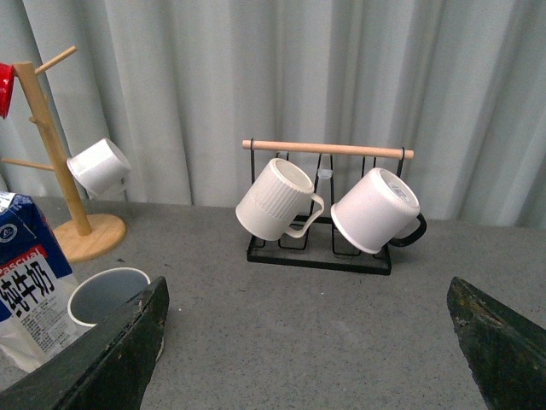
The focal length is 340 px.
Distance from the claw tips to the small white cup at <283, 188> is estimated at 357 millimeters.
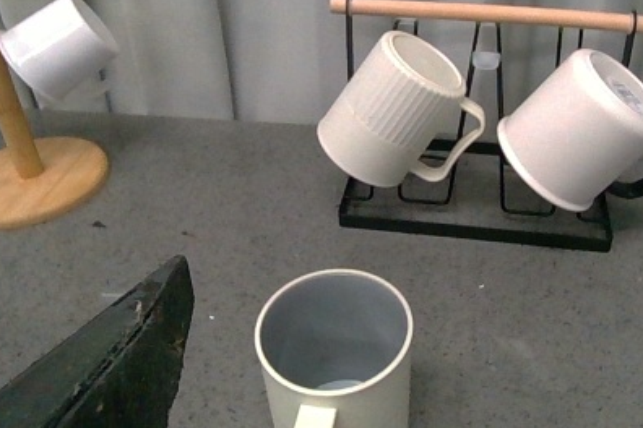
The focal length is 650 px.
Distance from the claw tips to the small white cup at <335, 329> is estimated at 309 millimeters.
